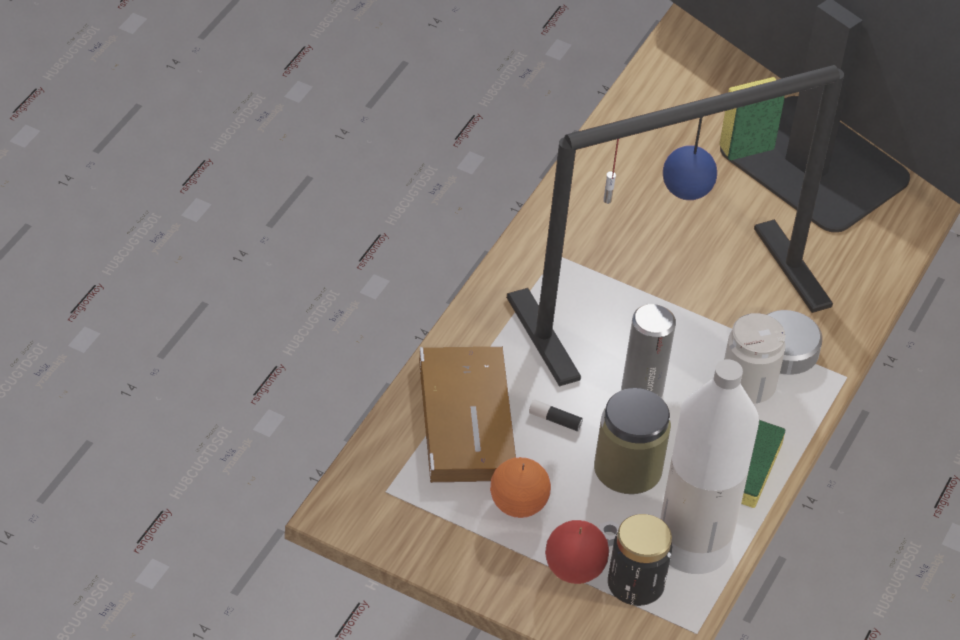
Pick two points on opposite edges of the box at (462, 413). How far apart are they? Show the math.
Actual size ≈ 10.5 cm
Edge pixels: (424, 417), (509, 409)
Size in pixels = √((509 − 424)² + (417 − 409)²) = 85 px
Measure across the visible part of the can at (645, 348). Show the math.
Actual size ≈ 5.2 cm
Edge pixels: (628, 345), (670, 353)
Size in pixels = √((670 − 628)² + (353 − 345)²) = 43 px
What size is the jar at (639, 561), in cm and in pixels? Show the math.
Actual size ≈ 10.8 cm
Edge pixels: (631, 604), (649, 515)
Size in pixels = √((649 − 631)² + (604 − 515)²) = 91 px
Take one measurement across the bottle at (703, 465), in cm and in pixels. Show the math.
Actual size ≈ 8.5 cm
Edge pixels: (671, 459), (746, 474)
Size in pixels = √((746 − 671)² + (474 − 459)²) = 76 px
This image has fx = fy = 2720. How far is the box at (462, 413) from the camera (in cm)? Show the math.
Depth = focal length × actual size / size in pixels = 2720 × 10.5 / 85 = 336.0 cm
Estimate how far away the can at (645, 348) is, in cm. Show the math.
Depth = focal length × actual size / size in pixels = 2720 × 5.2 / 43 = 328.9 cm
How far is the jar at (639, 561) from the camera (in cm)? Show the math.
Depth = focal length × actual size / size in pixels = 2720 × 10.8 / 91 = 322.8 cm
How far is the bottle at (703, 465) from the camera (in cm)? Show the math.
Depth = focal length × actual size / size in pixels = 2720 × 8.5 / 76 = 304.2 cm
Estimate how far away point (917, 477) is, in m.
4.45
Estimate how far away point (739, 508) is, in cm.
313.3
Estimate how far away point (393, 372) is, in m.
4.53
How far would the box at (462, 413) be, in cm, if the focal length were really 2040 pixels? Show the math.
Depth = focal length × actual size / size in pixels = 2040 × 10.5 / 85 = 252.0 cm
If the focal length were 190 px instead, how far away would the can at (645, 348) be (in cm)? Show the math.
Depth = focal length × actual size / size in pixels = 190 × 5.2 / 43 = 23.0 cm
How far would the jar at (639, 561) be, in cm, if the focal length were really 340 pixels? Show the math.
Depth = focal length × actual size / size in pixels = 340 × 10.8 / 91 = 40.4 cm
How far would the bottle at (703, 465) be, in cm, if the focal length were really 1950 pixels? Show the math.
Depth = focal length × actual size / size in pixels = 1950 × 8.5 / 76 = 218.1 cm
